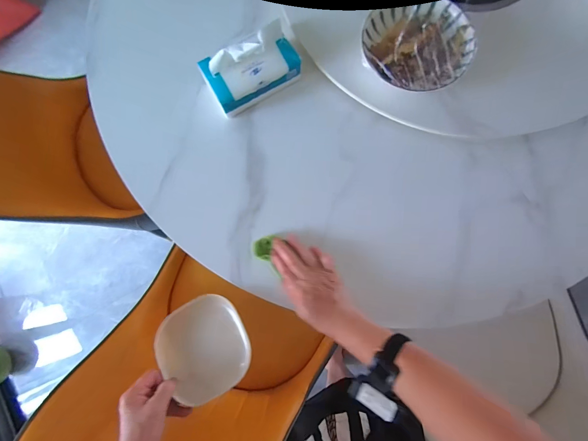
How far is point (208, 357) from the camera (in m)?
0.426
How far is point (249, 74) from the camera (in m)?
0.450
